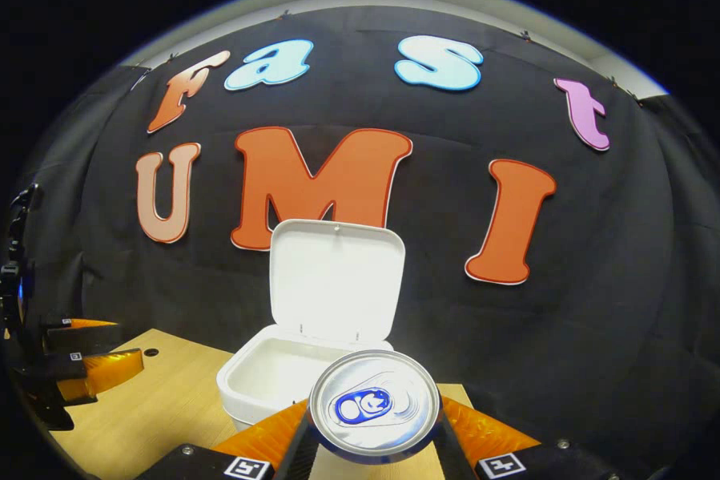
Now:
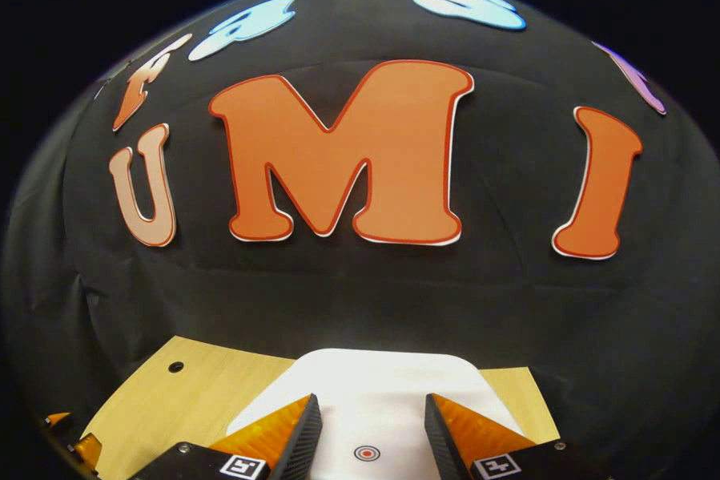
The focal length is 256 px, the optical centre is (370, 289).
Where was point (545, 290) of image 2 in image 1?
[464, 307]
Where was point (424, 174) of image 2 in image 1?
[369, 214]
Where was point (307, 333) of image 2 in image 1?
hidden
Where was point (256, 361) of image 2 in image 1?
[224, 356]
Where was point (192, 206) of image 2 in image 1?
[204, 215]
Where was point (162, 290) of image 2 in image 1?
[155, 282]
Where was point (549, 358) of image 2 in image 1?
[479, 375]
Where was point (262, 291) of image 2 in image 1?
[242, 290]
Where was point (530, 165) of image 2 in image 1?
[448, 209]
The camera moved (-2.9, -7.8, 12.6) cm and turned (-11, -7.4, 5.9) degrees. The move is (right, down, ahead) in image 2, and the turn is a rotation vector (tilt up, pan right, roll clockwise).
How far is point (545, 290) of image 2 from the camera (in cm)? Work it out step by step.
Same point in image 1: (464, 307)
Lens distortion: too large to triangulate
Estimated depth ≈ 35.1 cm
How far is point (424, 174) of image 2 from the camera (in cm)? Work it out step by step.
Same point in image 1: (369, 214)
Lens distortion: too large to triangulate
Estimated depth ≈ 26.0 cm
